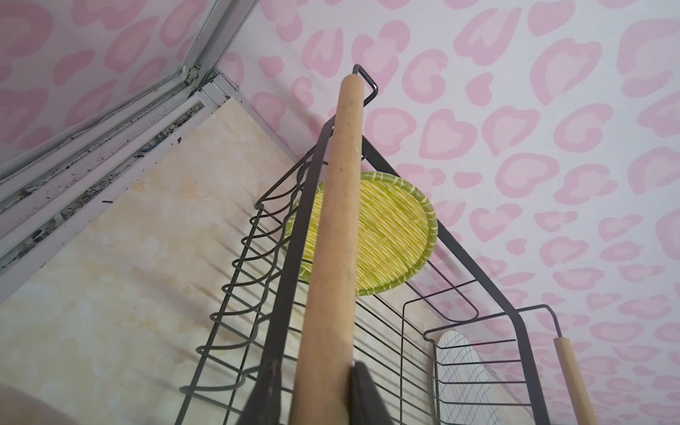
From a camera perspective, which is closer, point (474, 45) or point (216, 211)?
point (216, 211)

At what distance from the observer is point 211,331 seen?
262mm

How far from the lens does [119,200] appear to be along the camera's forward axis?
24.1 cm

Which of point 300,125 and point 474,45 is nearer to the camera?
point 474,45

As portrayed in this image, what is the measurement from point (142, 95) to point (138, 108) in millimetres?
24

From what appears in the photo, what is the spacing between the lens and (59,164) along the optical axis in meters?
0.25

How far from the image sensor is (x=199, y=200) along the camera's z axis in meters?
0.30

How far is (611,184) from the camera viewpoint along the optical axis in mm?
419

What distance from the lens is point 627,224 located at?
0.45 meters

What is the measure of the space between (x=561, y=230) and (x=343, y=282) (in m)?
0.50

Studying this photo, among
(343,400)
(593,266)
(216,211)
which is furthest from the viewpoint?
(593,266)

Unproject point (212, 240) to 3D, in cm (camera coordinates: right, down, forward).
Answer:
(-13.8, 2.8, 29.6)

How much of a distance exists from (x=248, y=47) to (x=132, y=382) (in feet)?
1.26

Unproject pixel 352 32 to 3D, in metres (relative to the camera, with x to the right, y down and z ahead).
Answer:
(0.013, -0.205, 0.356)

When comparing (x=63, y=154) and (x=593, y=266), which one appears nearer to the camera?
(x=63, y=154)

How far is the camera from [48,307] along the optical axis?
18.3 centimetres

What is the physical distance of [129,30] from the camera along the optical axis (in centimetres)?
23.5

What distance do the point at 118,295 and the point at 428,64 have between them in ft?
1.30

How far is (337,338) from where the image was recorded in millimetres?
89

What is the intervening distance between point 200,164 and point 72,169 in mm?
119

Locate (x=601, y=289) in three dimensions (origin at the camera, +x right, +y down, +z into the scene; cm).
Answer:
(43.4, 12.1, 53.3)

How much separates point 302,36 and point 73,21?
24.8 centimetres

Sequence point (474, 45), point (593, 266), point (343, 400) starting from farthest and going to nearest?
point (593, 266), point (474, 45), point (343, 400)
